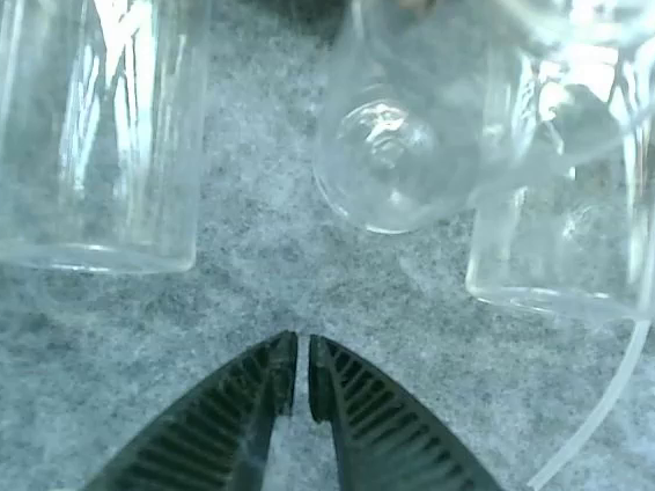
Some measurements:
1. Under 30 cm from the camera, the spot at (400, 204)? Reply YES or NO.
YES.
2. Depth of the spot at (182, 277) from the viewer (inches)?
5 in.
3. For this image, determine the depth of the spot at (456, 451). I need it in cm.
9 cm.
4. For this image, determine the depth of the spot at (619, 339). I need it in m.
0.14 m.
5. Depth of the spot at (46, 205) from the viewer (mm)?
131 mm.
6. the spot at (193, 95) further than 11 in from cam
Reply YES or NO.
NO.
